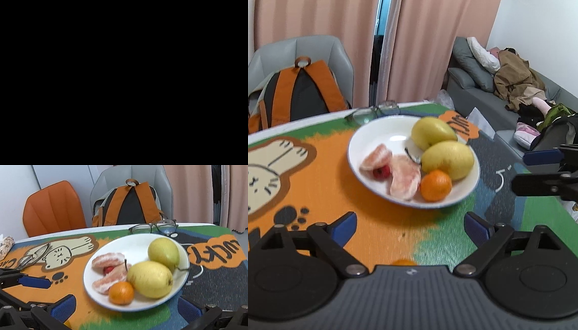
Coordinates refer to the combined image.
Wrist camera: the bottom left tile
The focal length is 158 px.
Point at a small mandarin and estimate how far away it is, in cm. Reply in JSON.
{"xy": [121, 293], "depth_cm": 24.4}
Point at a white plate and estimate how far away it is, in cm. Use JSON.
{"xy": [134, 247], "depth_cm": 36.7}
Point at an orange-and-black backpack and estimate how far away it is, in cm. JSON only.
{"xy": [130, 205], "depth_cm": 70.9}
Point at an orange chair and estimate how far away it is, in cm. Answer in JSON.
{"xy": [54, 207], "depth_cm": 104.8}
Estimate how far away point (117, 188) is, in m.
0.767
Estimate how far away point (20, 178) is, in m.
0.900
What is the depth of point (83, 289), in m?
0.328
